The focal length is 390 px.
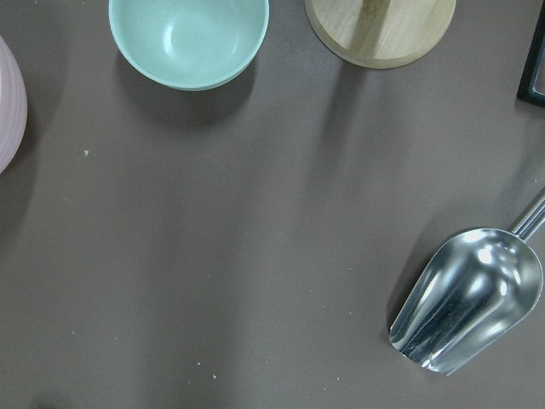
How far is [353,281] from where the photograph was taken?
0.381 metres

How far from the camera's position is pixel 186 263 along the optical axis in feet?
1.242

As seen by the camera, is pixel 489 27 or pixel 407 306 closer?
pixel 407 306

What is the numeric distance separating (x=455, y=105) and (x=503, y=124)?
2.05 inches

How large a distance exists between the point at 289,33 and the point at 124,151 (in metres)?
0.198

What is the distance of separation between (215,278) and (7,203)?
212 millimetres

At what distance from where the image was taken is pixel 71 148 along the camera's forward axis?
380 mm

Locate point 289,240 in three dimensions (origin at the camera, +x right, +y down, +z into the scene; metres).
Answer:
(0.016, 0.036, 0.381)

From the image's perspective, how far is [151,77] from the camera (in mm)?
328

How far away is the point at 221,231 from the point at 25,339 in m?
0.212

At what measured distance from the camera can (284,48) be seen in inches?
15.27

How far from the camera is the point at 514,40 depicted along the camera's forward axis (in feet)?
1.289

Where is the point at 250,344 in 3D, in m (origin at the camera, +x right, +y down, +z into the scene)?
(-0.022, 0.135, 0.377)

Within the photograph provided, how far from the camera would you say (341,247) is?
382mm

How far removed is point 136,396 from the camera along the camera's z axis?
0.373 m

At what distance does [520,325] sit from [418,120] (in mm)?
224

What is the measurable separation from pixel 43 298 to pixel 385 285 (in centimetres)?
32.8

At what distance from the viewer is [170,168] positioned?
38.1 centimetres

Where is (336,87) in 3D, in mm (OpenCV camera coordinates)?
(62, -114, 388)
